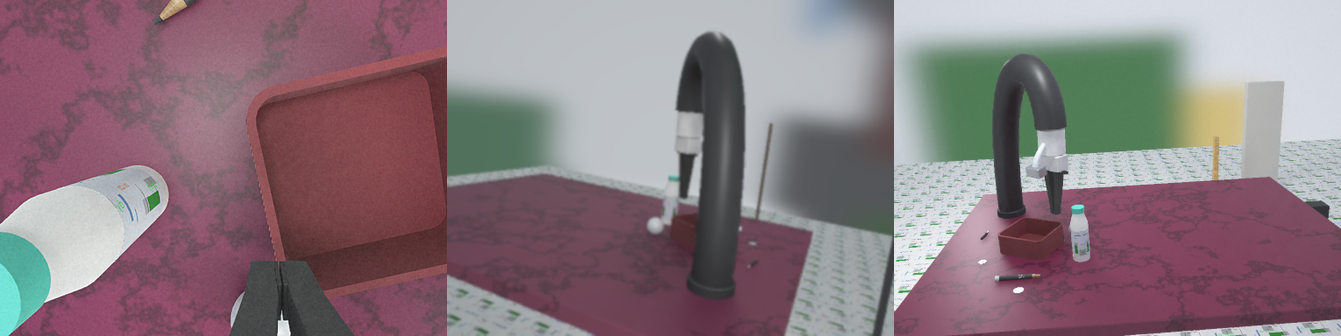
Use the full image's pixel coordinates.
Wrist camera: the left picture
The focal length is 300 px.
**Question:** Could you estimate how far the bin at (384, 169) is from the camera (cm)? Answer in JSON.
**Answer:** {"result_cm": 20.5}

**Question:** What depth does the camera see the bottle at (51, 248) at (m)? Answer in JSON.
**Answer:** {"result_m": 0.106}

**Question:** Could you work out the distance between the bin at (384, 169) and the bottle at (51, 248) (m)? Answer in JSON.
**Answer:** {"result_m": 0.201}

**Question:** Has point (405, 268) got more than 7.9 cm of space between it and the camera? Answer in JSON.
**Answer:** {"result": true}

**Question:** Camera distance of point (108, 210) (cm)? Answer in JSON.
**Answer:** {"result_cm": 13.5}

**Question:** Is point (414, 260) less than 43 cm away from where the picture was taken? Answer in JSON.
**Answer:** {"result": true}

